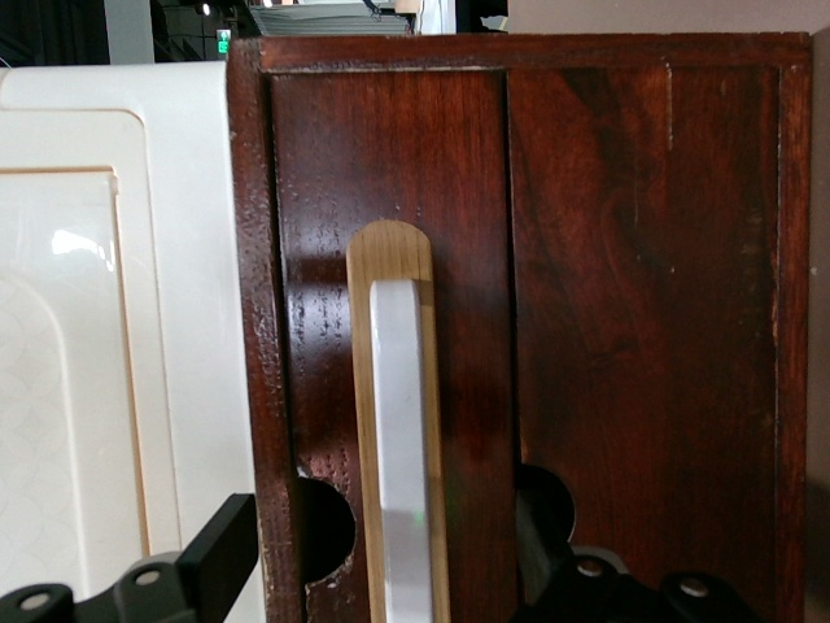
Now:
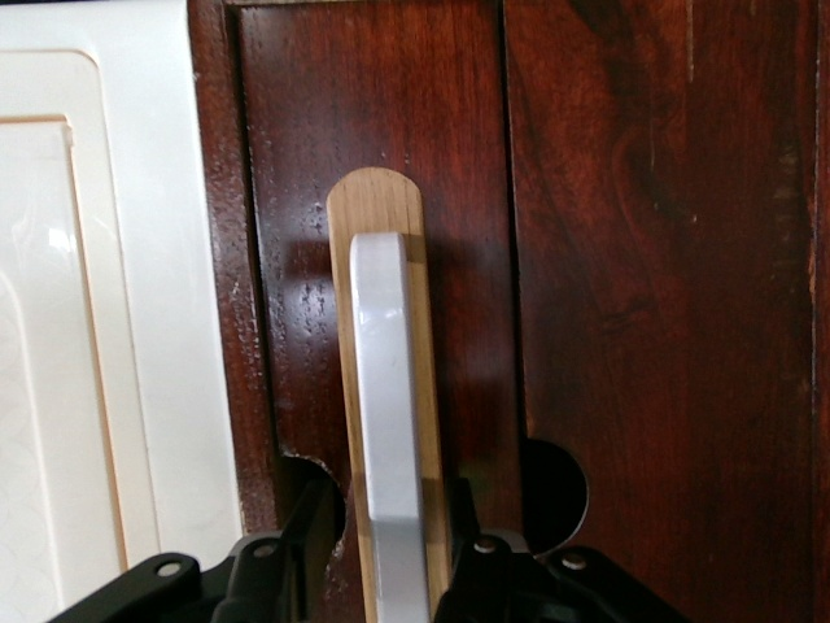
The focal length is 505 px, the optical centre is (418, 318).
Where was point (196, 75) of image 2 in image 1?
[232, 135]
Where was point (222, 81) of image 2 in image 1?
[255, 139]
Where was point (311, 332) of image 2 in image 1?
[329, 365]
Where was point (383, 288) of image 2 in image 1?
[399, 333]
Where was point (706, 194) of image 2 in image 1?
[683, 248]
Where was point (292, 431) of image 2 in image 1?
[308, 455]
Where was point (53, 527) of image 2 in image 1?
[84, 540]
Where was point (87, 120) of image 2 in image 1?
[131, 171]
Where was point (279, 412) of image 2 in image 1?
[297, 437]
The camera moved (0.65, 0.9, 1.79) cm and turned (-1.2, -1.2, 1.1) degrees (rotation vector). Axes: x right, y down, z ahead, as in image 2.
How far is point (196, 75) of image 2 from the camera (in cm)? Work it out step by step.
Same point in image 1: (232, 135)
Lens distortion: small
With the camera's turn undone = (232, 135) rotated by (1.2, 1.2, -1.1) degrees = (239, 128)
Disparity in y = 128 - 75 = 53 px
Pixels from centre = 128 - 318 = -190 px
Depth = (focal length × move down - pixels from centre × move ahead) / disparity = (505 × 0.9 - (-190) × 1.79) / 53 = (454.5 - (-340.1)) / 53 = 794.6 / 53 = 15.0 cm
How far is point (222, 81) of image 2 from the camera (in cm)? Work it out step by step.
Same point in image 1: (255, 139)
Lens distortion: small
With the camera's turn undone = (255, 139) rotated by (1.2, 1.2, -1.1) degrees = (262, 131)
Disparity in y = 131 - 81 = 50 px
Pixels from centre = 131 - 318 = -187 px
Depth = (focal length × move down - pixels from centre × move ahead) / disparity = (505 × 0.9 - (-187) × 1.79) / 50 = (454.5 - (-334.73)) / 50 = 789.23 / 50 = 15.8 cm
